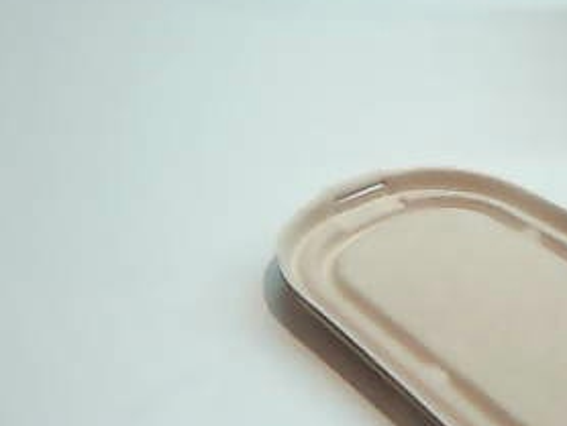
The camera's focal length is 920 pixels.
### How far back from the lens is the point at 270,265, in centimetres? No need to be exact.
About 38 cm.

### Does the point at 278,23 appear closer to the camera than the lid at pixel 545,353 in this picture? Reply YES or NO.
NO

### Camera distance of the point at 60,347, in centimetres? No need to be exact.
Roughly 34 cm from the viewpoint.

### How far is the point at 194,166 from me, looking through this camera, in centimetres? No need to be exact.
Estimated at 44 cm.

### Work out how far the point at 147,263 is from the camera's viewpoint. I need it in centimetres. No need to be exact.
The depth is 38 cm.

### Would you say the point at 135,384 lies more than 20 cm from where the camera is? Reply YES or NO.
YES

